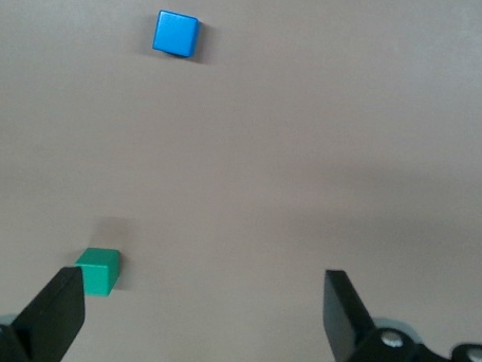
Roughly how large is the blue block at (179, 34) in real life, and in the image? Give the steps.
Physical size ~ 5.1 cm
Edges: (156, 29), (195, 38)
Size in the image = sqrt((195 - 156)**2 + (38 - 29)**2) = 40 px
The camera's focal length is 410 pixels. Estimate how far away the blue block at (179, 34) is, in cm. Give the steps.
Distance = focal length * physical size / size in the image = 410 * 5.1 / 40 = 52.3 cm
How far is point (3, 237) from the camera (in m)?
0.62
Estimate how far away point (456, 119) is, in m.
0.58
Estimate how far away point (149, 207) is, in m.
0.61
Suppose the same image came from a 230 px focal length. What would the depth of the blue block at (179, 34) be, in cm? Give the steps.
Distance = focal length * physical size / size in the image = 230 * 5.1 / 40 = 29.3 cm
